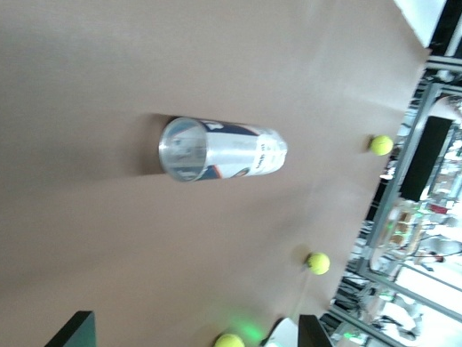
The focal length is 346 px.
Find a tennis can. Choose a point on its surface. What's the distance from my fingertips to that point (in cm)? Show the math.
Where the fingertips would meet: pixel (197, 333), depth: about 16.4 cm
Tennis can: pixel (220, 150), depth: about 41.2 cm
Ahead = object depth - fingertip depth = 41.2 - 16.4 = 24.8 cm
Right of the fingertips: about 1.3 cm
Down from the fingertips: about -12.5 cm
Total distance = sqrt(ahead^2 + right^2 + down^2) = sqrt(24.8^2 + 1.3^2 + (-12.5)^2) = 27.8 cm
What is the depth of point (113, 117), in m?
0.36
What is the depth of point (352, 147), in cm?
103.1
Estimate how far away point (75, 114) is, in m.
0.33
